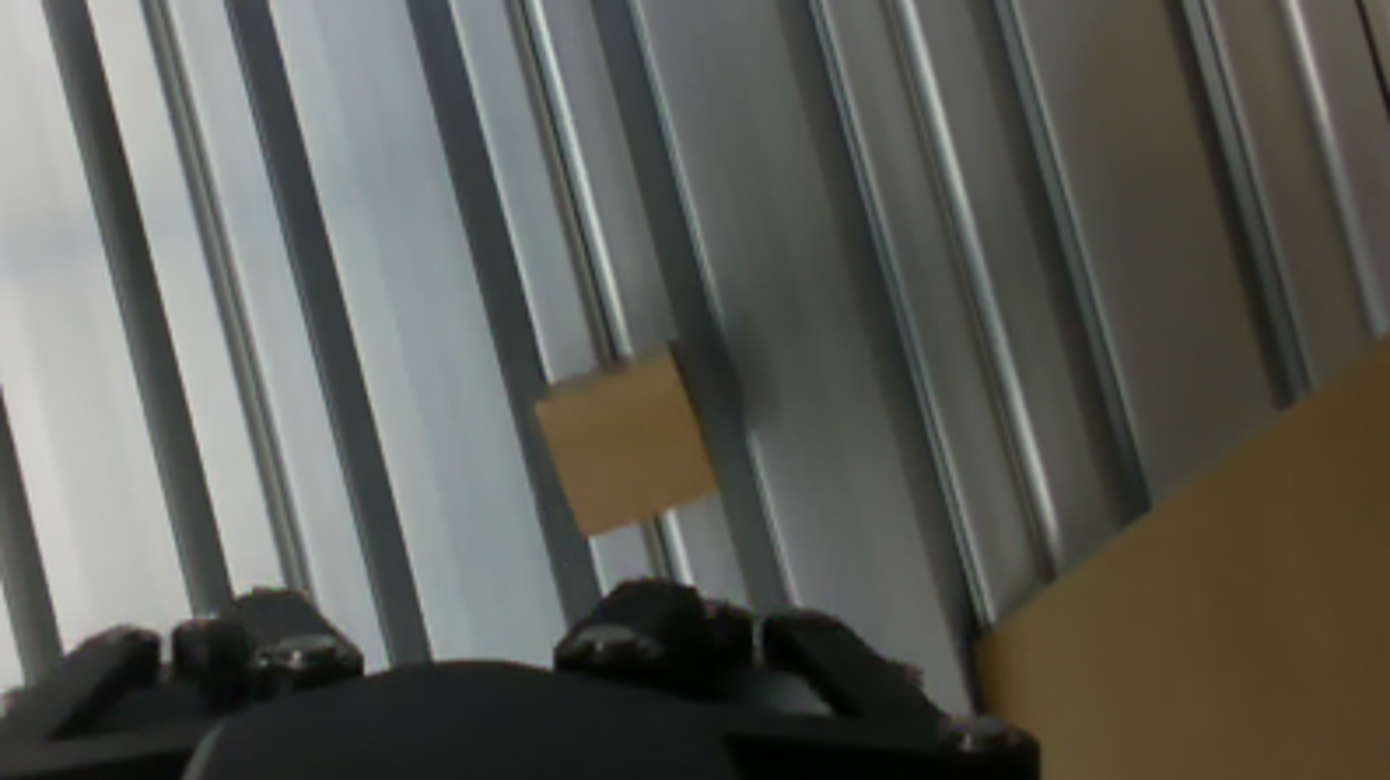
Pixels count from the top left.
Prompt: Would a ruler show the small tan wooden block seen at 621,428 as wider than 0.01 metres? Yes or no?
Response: Yes

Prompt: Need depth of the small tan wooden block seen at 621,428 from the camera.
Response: The small tan wooden block seen at 621,428 sits about 32.6 centimetres away.

